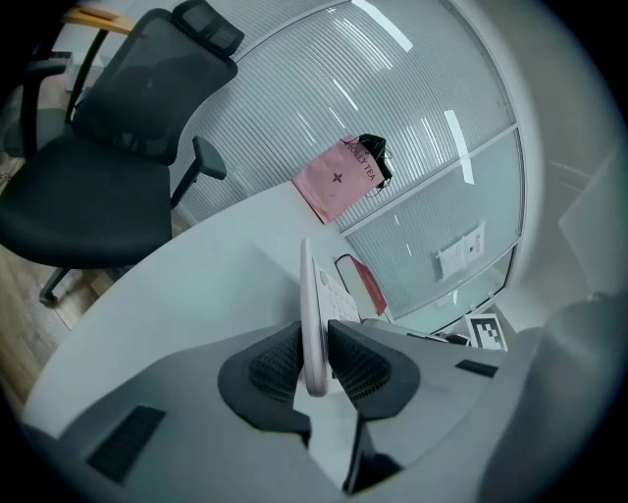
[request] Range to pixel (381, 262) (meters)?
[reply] Pixel (381, 262) sits about 0.969 m away.
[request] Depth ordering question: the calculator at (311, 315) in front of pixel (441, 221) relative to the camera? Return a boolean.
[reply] true
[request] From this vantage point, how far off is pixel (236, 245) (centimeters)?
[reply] Roughly 14.9 cm from the viewpoint.
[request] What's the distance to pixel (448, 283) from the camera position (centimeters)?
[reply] It's roughly 106.8 cm from the lens.
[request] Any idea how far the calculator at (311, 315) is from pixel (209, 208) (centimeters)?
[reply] Approximately 101.2 cm.
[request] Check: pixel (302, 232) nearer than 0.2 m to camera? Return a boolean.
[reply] false
